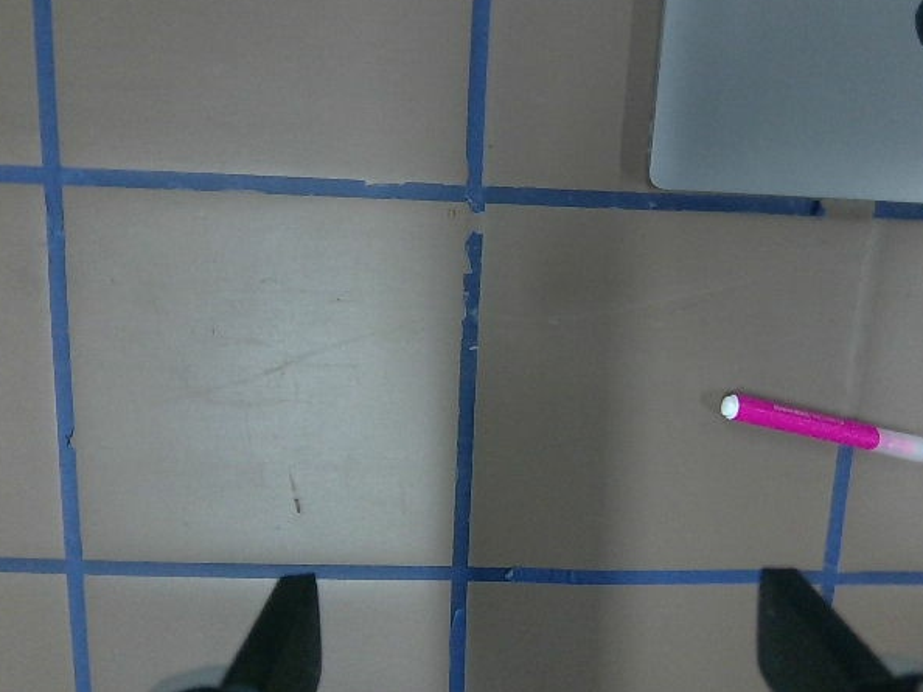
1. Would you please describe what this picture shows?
A tan surface marked with a grid of blue lines has a pink marker lying on the right, a flat silvery-grey object with a rounded corner at the upper right, and two dark gripper fingers at the bottom edge.
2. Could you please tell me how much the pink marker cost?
I can't tell what the pink marker cost from a photo.
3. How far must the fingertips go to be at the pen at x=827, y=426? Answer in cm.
about 34.5 centimeters
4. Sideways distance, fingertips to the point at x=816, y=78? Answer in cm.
right 17.7 centimeters
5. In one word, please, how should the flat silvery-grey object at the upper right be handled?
Carefully
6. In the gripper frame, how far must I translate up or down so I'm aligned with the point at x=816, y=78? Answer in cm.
up 17.1 centimeters
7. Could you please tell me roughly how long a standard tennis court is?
A standard tennis court is about 23.8 metres (78 feet) long.
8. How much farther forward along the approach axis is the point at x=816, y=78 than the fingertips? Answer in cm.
about 26.0 centimeters
